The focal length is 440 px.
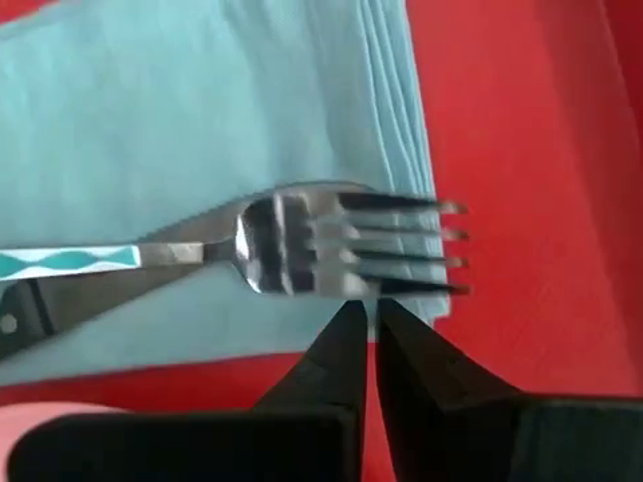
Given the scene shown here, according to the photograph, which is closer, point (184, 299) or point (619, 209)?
point (619, 209)

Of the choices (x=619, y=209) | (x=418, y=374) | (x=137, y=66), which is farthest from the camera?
(x=137, y=66)

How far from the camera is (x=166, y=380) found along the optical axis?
143mm

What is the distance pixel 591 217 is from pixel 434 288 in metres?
0.044

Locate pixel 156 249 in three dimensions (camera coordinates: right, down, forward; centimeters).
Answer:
(-5.1, 0.3, 13.6)

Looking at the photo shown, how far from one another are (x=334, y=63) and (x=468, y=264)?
0.218 feet

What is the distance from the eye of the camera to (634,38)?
104 mm

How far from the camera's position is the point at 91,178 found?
13.9cm

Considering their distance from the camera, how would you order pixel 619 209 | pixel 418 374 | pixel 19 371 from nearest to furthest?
1. pixel 418 374
2. pixel 619 209
3. pixel 19 371

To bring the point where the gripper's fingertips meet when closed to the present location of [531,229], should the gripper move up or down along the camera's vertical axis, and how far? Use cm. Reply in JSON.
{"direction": "up", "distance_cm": 2.2}

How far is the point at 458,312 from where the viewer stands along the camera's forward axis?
12.1 cm

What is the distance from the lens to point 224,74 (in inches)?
4.93

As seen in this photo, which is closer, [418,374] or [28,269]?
[418,374]

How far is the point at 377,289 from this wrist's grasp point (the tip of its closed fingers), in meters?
0.013

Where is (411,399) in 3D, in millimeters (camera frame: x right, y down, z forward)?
(14, 25, 69)

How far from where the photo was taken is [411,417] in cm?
6.9

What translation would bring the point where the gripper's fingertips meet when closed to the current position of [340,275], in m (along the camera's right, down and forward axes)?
(-0.006, -0.009, 0.013)

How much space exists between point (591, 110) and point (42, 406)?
0.185 m

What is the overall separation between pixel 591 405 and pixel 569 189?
0.094m

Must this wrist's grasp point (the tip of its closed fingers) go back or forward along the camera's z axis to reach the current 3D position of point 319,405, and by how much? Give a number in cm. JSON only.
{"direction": "back", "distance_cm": 5.1}

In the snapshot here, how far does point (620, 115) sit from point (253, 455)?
0.120m

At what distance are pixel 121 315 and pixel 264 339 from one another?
0.050m

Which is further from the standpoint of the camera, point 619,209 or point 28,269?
point 28,269

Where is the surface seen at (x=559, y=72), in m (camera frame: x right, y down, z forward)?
(0.062, -0.044, 0.111)

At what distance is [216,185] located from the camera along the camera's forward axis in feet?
0.422

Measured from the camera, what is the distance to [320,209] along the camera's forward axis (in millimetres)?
122

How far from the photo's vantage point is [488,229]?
4.65 inches
